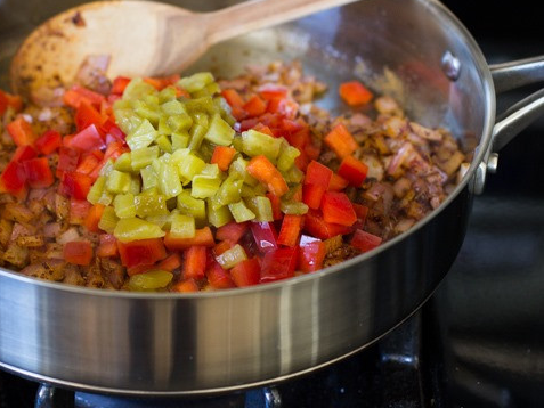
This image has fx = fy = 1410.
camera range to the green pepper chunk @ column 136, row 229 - 57.3 cm
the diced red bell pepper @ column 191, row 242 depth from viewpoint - 57.5 cm
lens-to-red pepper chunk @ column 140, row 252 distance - 57.1 cm
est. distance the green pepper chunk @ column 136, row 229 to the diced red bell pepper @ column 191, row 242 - 2.3 cm
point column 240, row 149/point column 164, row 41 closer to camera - point column 240, row 149
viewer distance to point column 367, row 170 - 64.4 cm
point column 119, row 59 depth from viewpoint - 69.7 cm
